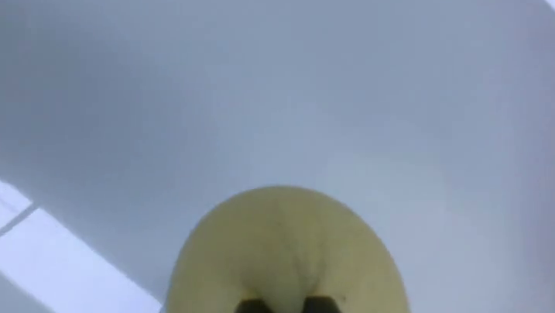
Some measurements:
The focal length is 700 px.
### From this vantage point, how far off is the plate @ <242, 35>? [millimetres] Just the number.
224

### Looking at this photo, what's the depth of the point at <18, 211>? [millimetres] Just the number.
255

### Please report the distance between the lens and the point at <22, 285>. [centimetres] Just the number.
25.7

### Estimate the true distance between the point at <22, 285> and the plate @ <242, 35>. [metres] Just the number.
0.125

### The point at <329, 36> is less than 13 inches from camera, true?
yes

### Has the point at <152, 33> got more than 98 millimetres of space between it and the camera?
yes

